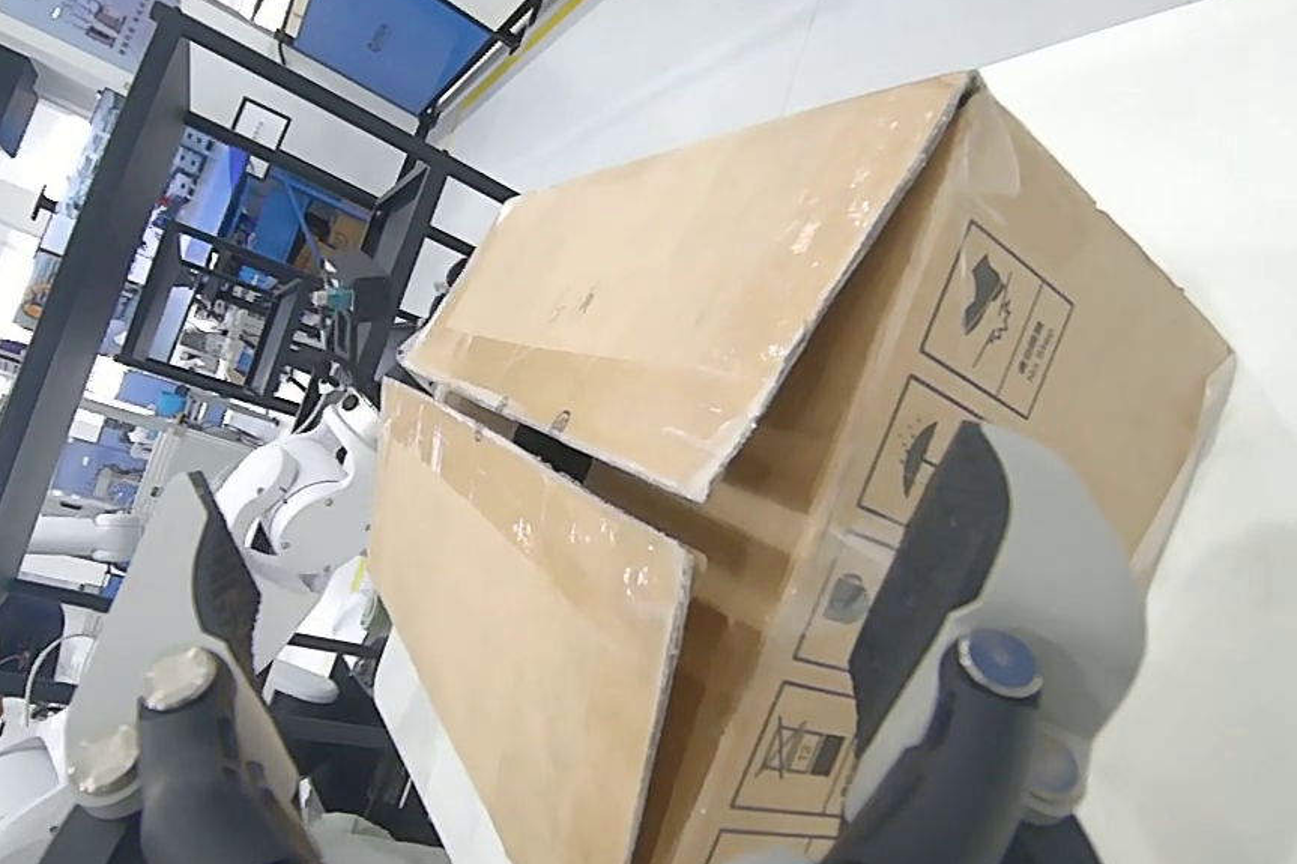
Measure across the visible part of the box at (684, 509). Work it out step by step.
Physical span: about 26.9 cm
Endpoints: (440, 716), (1075, 182)
Span in the image = sqrt((1075 - 440)^2 + (716 - 182)^2) = 830 px
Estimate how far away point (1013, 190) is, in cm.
17.2
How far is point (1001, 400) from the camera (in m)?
0.185
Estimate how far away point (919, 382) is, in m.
0.170
